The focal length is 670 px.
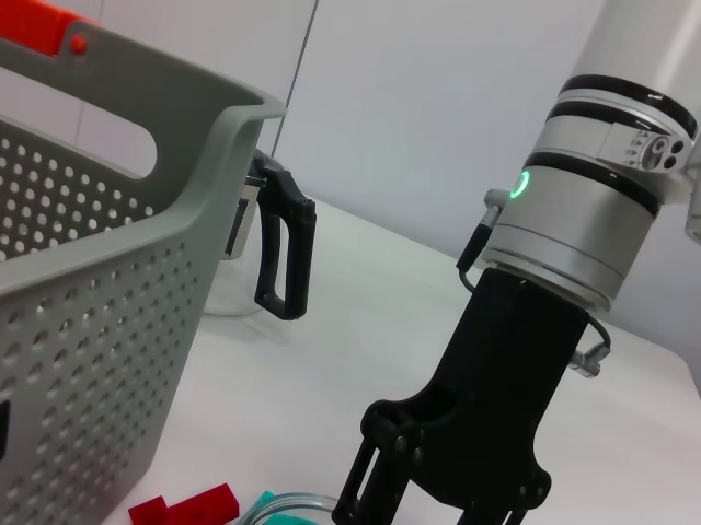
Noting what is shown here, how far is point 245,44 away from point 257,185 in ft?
1.212

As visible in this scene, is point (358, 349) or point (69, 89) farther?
point (358, 349)

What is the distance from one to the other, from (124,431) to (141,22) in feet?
1.738

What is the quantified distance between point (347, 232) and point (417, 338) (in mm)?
252

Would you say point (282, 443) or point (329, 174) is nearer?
point (282, 443)

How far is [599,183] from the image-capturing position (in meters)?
0.271

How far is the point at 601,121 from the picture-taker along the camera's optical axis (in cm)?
27.4

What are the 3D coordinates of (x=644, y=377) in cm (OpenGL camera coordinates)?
(31.0, -11.4, -69.2)

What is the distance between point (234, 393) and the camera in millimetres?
428

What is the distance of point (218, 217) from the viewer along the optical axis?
0.265 m

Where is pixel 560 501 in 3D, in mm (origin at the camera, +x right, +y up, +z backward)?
(141, -152, -437)

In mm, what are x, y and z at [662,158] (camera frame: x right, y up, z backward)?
(124, 42, -262)

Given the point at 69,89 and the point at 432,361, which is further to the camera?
the point at 432,361

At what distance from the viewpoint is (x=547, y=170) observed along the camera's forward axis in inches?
11.15

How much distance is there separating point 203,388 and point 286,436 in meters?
0.062

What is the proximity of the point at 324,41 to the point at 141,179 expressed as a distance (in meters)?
0.574

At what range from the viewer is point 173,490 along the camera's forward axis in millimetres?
333

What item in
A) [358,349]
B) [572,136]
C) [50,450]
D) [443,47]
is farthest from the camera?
[443,47]

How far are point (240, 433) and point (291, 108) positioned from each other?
578mm

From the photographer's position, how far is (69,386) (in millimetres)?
209

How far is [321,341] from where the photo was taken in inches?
20.85

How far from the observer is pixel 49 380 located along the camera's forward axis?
0.645 ft

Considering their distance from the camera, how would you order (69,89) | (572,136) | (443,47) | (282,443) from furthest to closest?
(443,47)
(282,443)
(69,89)
(572,136)
